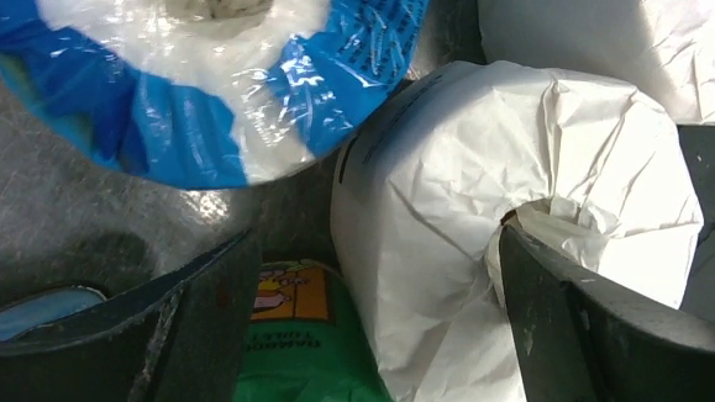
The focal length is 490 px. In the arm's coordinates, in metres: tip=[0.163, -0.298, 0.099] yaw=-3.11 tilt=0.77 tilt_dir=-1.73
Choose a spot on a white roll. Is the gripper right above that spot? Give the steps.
White roll: pixel (477, 250)
Where the gripper would land: (379, 238)
Gap right in the picture ≈ 0.022 m
Gap up in the picture ≈ 0.002 m
Picture right, in the arm's axes = (cos(yaw), sin(yaw)) = (cos(-3.11), sin(-3.11)) = (-1.000, -0.032)
Picture up, in the arm's axes = (-sin(yaw), cos(yaw)) = (0.032, -1.000)
Move = gap right × picture right + gap up × picture up = 0.022 × (-1.000, -0.032) + 0.002 × (0.032, -1.000) = (-0.022, -0.003) m
New position = tip + move = (0.163, -0.298) + (-0.022, -0.003) = (0.141, -0.301) m
Distance to move = √((-0.022)² + (-0.003)²) = 0.022 m
Lined up (within 0.02 m)? 0.022 ≥ 0.02, so no
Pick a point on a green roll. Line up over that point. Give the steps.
Green roll: pixel (310, 398)
Where the gripper would land: (379, 238)
Gap right in the picture ≈ -0.022 m
Gap up in the picture ≈ -0.038 m
Picture right, in the arm's axes = (cos(yaw), sin(yaw)) = (cos(-3.11), sin(-3.11)) = (-1.000, -0.032)
Picture up, in the arm's axes = (-sin(yaw), cos(yaw)) = (0.032, -1.000)
Move = gap right × picture right + gap up × picture up = -0.022 × (-1.000, -0.032) + (-0.038) × (0.032, -1.000) = (0.021, 0.039) m
New position = tip + move = (0.163, -0.298) + (0.021, 0.039) = (0.184, -0.259) m
Distance to move = √(0.021² + 0.039²) = 0.044 m
Already lined up (within 0.02 m)? 0.044 ≥ 0.02, so no
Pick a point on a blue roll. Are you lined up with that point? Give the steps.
Blue roll: pixel (205, 16)
Where the gripper would land: (379, 238)
Gap right in the picture ≈ -0.046 m
Gap up in the picture ≈ 0.062 m
Picture right, in the arm's axes = (cos(yaw), sin(yaw)) = (cos(-3.11), sin(-3.11)) = (-1.000, -0.032)
Picture up, in the arm's axes = (-sin(yaw), cos(yaw)) = (0.032, -1.000)
Move = gap right × picture right + gap up × picture up = -0.046 × (-1.000, -0.032) + 0.062 × (0.032, -1.000) = (0.048, -0.061) m
New position = tip + move = (0.163, -0.298) + (0.048, -0.061) = (0.211, -0.359) m
Distance to move = √(0.048² + (-0.061)²) = 0.078 m
Lined up (within 0.02 m)? 0.078 ≥ 0.02, so no
